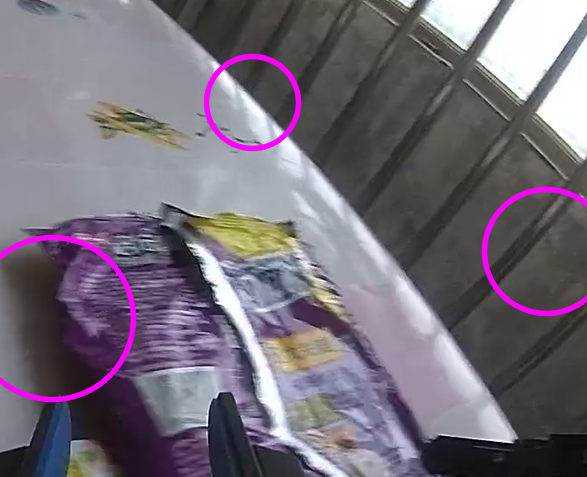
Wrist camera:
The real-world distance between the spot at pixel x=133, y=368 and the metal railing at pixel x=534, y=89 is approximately 89.2 centimeters.
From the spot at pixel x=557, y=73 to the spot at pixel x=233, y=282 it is 82.6 centimeters.
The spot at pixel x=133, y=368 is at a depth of 16.5 centimeters.
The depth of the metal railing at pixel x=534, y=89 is 85.2 centimeters.
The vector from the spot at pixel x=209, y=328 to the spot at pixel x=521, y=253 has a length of 81.9 centimeters.
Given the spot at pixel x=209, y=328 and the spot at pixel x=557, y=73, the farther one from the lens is the spot at pixel x=557, y=73.
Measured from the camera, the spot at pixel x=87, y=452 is 14.2 centimeters away.
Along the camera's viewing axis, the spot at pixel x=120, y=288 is 18.9 centimeters out.
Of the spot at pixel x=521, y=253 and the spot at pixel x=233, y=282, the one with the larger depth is the spot at pixel x=521, y=253.
